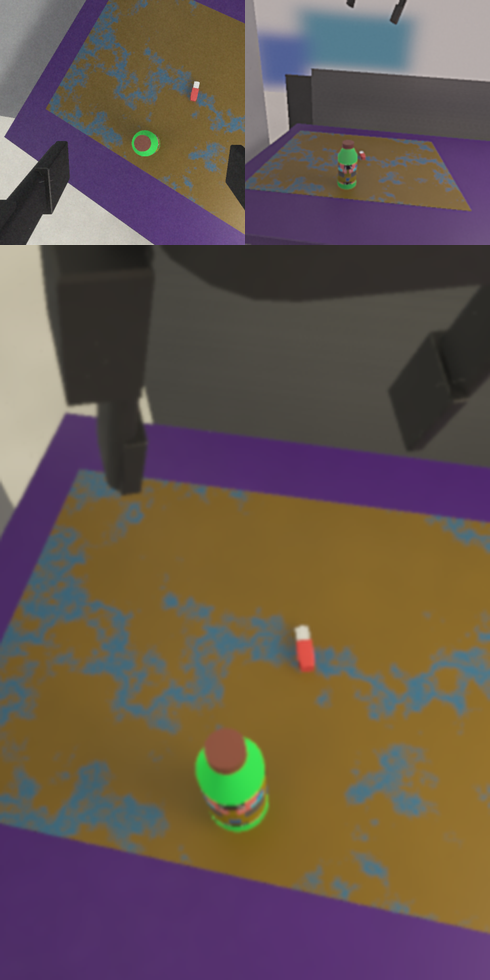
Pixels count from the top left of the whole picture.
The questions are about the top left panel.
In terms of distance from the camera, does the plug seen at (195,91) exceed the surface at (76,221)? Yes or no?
No.
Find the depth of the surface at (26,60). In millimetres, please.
810 millimetres.
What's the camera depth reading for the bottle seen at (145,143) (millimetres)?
446 millimetres.
